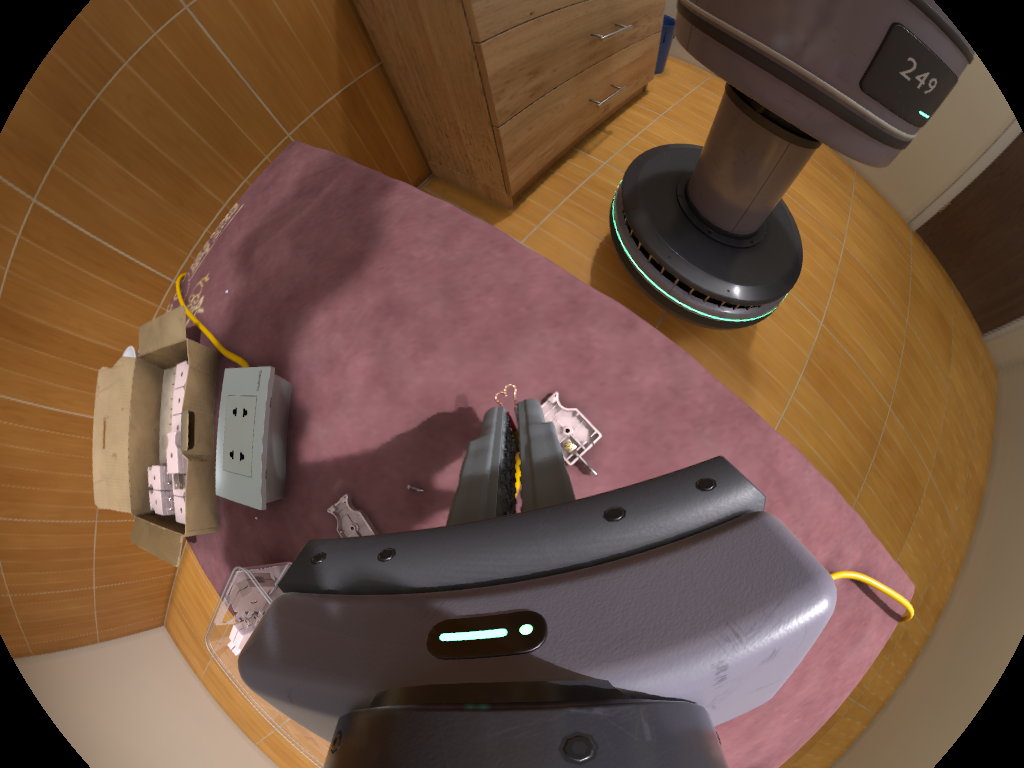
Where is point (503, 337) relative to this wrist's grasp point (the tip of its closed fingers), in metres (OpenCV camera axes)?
(-0.009, -0.056, 0.070)

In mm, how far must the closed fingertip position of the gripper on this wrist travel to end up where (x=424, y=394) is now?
98

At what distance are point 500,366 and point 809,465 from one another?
27.0 centimetres

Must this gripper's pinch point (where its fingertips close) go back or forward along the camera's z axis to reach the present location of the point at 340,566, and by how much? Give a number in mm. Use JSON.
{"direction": "back", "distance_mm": 120}

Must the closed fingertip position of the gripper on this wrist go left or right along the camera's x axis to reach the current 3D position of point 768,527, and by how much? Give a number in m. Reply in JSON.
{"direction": "right", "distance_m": 0.042}

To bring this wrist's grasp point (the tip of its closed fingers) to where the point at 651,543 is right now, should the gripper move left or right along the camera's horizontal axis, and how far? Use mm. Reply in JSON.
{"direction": "right", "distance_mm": 22}

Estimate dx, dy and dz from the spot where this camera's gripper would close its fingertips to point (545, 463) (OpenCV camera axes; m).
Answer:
(0.009, 0.005, -0.073)

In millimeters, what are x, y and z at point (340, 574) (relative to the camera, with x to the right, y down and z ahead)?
(-38, 43, 62)

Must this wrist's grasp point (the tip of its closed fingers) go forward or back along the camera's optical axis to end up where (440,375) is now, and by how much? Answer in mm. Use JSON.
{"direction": "forward", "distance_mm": 71}

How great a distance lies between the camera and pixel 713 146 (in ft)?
1.228

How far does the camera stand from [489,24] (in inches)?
13.67

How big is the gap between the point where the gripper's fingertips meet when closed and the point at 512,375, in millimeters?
69

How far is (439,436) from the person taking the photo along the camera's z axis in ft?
0.807

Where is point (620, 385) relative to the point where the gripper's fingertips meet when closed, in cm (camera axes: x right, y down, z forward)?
(7.5, -2.0, 5.3)

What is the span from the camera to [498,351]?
253 millimetres

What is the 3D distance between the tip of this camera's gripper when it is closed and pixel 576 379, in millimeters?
76

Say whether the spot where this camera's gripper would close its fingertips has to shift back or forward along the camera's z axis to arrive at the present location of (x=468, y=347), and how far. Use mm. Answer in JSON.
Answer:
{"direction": "forward", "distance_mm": 72}

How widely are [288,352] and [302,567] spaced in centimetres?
27.9

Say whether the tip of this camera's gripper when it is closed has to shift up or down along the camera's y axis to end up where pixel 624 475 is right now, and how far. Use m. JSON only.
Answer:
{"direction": "down", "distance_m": 0.042}

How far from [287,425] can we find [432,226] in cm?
22.4
